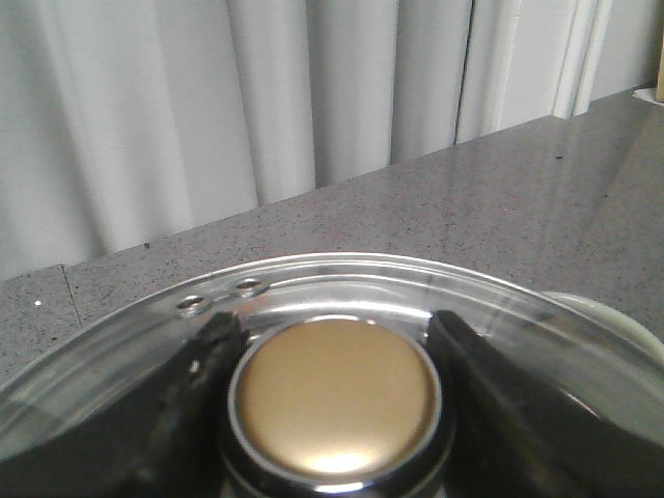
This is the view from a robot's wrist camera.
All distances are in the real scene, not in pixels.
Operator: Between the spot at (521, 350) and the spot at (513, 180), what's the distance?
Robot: about 43.3 cm
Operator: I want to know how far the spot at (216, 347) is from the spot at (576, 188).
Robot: about 56.2 cm
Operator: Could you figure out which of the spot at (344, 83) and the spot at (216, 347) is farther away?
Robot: the spot at (344, 83)
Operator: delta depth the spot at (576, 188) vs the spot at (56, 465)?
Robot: about 51.0 cm
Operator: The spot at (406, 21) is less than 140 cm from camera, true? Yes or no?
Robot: yes
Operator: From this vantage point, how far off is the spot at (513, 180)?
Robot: about 59.3 cm
